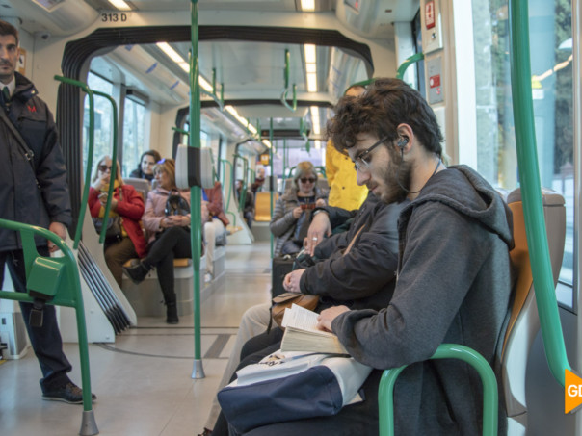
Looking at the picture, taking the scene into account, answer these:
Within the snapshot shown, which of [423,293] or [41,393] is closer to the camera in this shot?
[423,293]

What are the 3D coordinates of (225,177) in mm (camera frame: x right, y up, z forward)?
(-1713, 1065, 13670)

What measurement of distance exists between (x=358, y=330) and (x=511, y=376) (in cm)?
33

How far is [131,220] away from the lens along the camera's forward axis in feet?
15.2

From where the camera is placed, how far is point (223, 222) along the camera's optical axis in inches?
250

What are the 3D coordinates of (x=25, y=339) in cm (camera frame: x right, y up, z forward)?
(-173, -79, 338)

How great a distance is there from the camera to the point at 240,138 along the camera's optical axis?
14.3 m

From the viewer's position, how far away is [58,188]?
258 cm

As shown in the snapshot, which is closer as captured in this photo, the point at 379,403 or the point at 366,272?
the point at 379,403

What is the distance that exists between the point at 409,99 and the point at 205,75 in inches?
252

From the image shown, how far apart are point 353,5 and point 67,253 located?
9.61 feet

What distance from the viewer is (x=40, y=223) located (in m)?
2.52

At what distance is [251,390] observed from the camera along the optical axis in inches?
44.3

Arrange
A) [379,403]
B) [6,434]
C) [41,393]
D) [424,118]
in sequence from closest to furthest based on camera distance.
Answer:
1. [379,403]
2. [424,118]
3. [6,434]
4. [41,393]

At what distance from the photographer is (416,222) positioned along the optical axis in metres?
1.13

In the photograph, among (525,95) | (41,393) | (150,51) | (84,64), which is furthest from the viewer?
(150,51)

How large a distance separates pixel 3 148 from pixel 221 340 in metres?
2.01

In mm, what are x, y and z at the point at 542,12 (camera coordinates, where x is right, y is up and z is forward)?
(900, 736, 1867)

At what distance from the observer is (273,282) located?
3341 mm

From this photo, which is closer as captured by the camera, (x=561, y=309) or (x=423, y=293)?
(x=423, y=293)

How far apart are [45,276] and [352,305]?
120 cm

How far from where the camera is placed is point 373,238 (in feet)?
6.14

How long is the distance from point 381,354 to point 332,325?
0.63 ft
